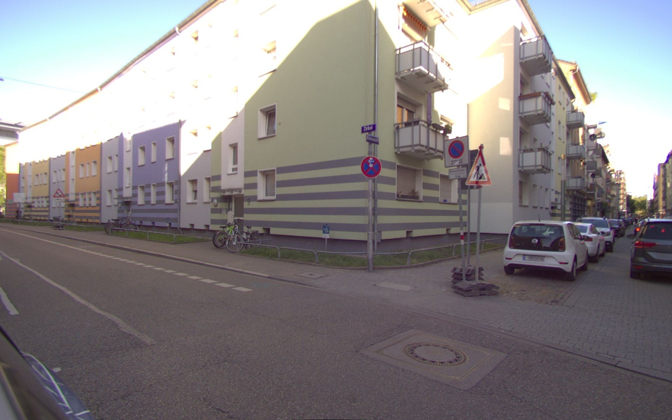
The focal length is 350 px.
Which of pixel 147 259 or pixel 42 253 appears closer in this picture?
pixel 147 259

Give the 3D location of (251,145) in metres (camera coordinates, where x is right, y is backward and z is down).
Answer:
(-3.69, -16.16, -2.87)

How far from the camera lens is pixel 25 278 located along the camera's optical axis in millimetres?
8543

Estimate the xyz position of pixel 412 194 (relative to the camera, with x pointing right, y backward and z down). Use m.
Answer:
(3.41, -14.54, -0.56)

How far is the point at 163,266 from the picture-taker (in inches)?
446

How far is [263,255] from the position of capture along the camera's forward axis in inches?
496

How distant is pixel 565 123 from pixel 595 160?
2960cm

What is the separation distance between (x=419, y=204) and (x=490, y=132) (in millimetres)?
6750

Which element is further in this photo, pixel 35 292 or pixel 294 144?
pixel 294 144

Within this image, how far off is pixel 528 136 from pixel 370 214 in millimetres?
13361

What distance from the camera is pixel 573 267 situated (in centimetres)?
835

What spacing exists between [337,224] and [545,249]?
638cm

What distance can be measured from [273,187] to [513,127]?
12228 mm

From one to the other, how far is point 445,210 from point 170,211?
16.1m

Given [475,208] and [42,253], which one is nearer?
[42,253]

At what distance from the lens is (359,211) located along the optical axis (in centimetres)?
1190

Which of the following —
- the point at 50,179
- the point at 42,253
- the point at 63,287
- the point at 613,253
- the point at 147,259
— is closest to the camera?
the point at 63,287

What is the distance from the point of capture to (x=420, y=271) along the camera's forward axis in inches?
391

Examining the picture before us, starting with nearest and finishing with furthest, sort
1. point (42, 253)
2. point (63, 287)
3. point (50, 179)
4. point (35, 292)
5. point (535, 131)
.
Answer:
point (35, 292) < point (63, 287) < point (42, 253) < point (535, 131) < point (50, 179)

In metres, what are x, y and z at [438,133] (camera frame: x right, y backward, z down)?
(4.16, -13.56, -2.85)

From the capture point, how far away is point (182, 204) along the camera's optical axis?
20645 millimetres

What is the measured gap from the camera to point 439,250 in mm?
13905

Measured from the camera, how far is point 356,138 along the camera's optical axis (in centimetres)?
1202
